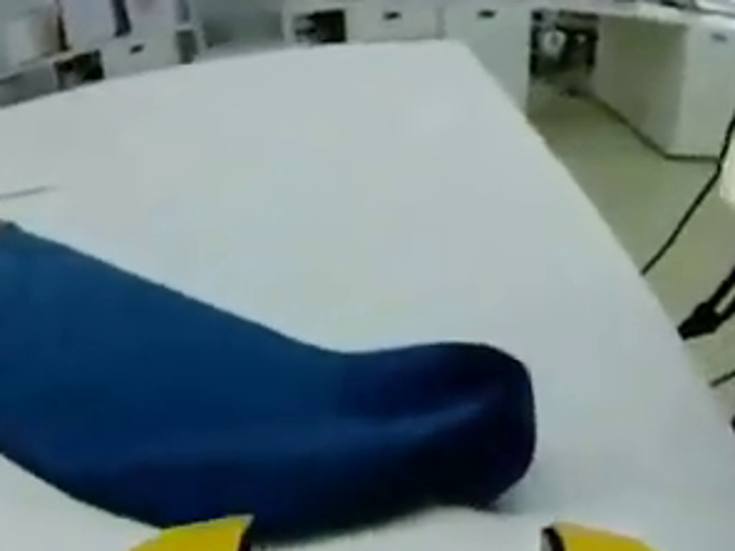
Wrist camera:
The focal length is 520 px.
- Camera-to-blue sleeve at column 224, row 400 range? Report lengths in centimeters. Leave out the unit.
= 20.6
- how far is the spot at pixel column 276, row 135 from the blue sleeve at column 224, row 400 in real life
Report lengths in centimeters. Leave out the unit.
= 29.5
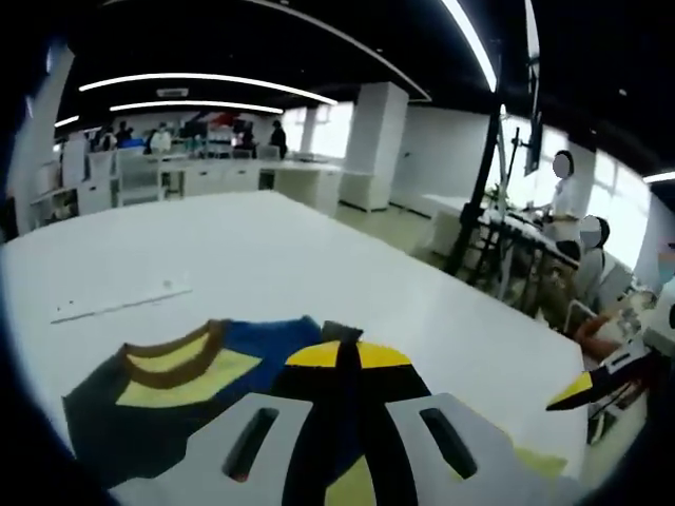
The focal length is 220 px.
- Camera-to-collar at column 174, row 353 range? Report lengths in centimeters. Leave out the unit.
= 15.8
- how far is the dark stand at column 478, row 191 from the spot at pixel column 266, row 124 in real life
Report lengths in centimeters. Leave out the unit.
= 664.1
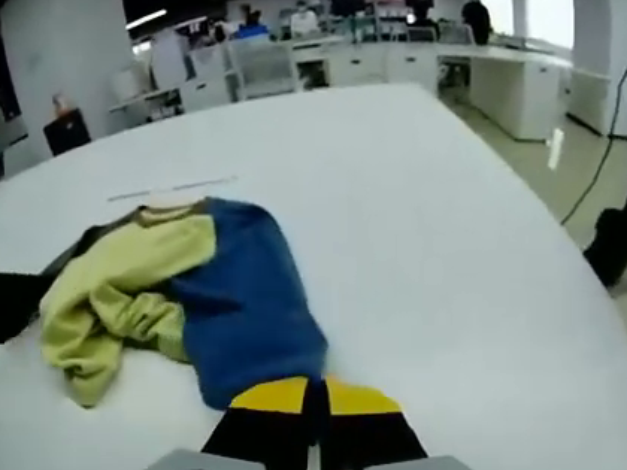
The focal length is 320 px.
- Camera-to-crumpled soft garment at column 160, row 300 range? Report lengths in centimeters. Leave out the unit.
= 26.9
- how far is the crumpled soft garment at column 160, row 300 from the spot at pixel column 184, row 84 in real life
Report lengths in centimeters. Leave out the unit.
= 235.5
